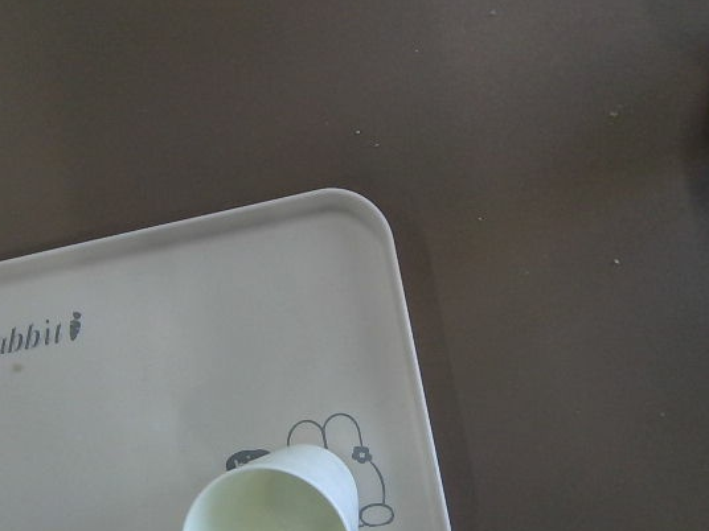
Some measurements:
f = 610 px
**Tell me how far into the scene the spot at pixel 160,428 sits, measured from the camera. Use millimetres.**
The camera is 348 mm from the spot at pixel 160,428.

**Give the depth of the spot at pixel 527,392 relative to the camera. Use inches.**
Depth: 12.7 in.

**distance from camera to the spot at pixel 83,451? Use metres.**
Approximately 0.354 m.

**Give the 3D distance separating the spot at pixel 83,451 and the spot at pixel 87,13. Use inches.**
I'd say 10.3 in.

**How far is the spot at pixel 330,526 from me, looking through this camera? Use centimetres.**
About 32.9 cm.

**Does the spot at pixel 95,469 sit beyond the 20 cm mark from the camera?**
Yes.

